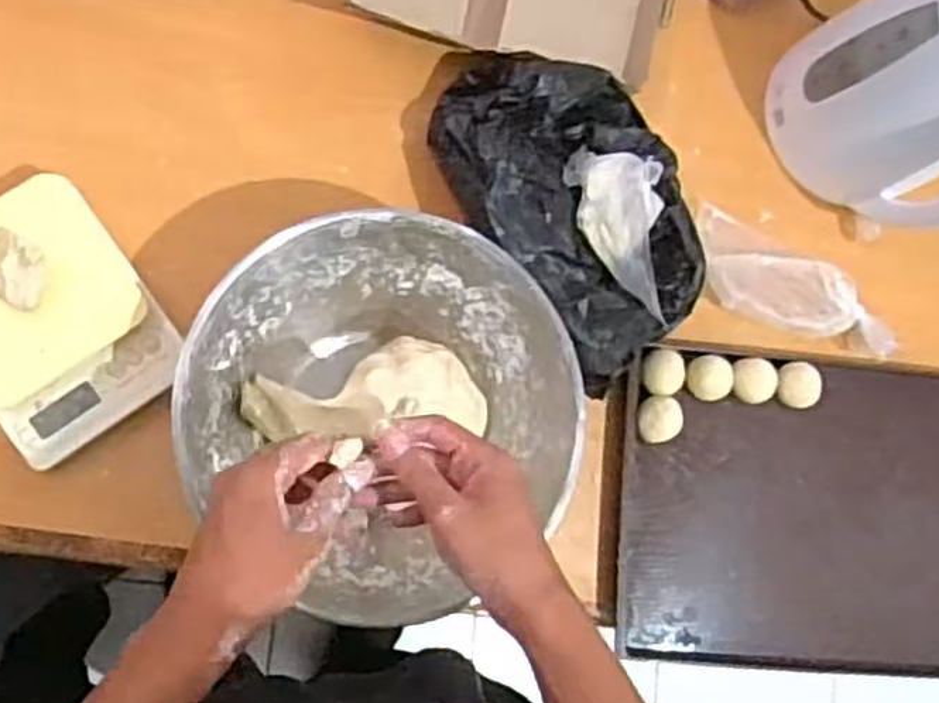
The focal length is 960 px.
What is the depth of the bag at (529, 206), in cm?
68.7
